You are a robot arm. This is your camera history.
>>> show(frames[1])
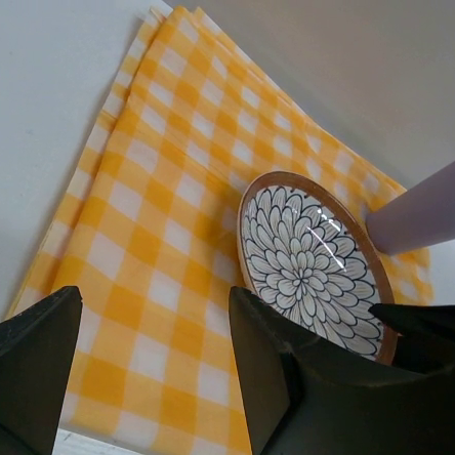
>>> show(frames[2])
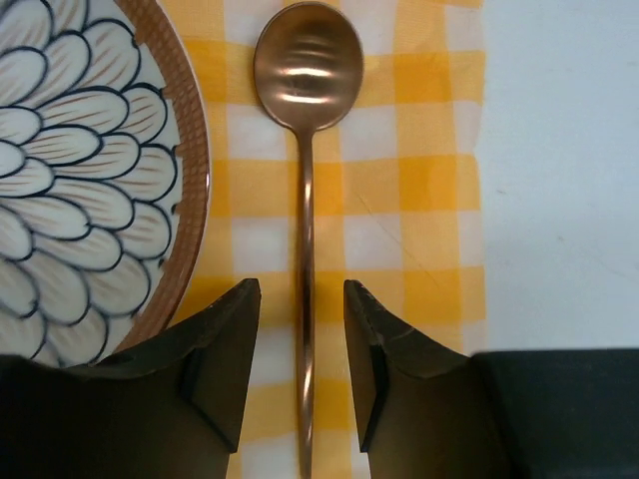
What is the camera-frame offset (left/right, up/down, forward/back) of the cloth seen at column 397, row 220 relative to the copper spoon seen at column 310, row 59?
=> Right 0.040 m, then down 0.065 m, then forward 0.019 m.
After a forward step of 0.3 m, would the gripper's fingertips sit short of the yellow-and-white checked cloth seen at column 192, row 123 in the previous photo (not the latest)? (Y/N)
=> N.
